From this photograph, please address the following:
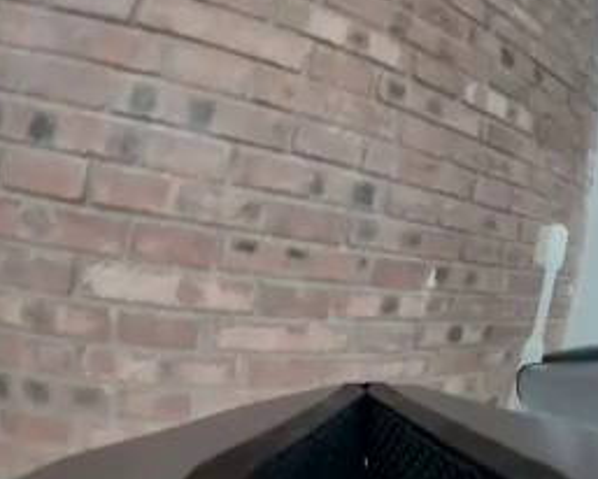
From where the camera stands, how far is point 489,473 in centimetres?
5.7

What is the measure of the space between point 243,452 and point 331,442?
2.7cm

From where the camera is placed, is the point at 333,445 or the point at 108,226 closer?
the point at 333,445

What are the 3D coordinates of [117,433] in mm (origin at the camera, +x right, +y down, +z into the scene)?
(-269, 279, 466)

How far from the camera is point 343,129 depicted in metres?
0.507

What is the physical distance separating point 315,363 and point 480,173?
46.0 cm

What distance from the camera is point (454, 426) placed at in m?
0.077

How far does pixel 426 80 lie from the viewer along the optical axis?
0.539m

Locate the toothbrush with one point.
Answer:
(550,291)

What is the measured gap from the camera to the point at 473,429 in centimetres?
7.4

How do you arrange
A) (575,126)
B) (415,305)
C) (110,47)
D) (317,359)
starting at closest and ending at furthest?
(110,47) < (317,359) < (415,305) < (575,126)

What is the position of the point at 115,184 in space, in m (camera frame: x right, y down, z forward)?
(-0.232, -0.066, 0.428)

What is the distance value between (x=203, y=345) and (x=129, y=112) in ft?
1.058

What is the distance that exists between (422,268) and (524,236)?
0.292 m

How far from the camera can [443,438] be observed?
0.072m

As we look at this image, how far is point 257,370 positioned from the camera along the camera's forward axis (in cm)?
52.0

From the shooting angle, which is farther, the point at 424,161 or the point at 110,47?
the point at 424,161

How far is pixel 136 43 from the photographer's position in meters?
0.406
